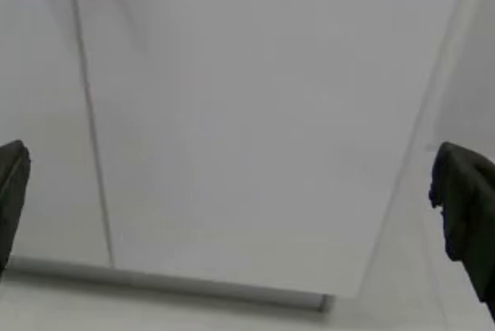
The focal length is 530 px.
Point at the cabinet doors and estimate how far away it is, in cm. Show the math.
Position in the image: (218, 58)
Edge pixels: (92, 87), (426, 87)
Apparent size = 426 − 92 = 334 px
Real size ≈ 37.0 cm
Distance from the camera = focal length × real size / apparent size = 530 × 37.0 / 334 = 58.7 cm
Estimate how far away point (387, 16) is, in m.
0.505
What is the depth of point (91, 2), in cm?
55.2
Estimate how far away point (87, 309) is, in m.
0.892
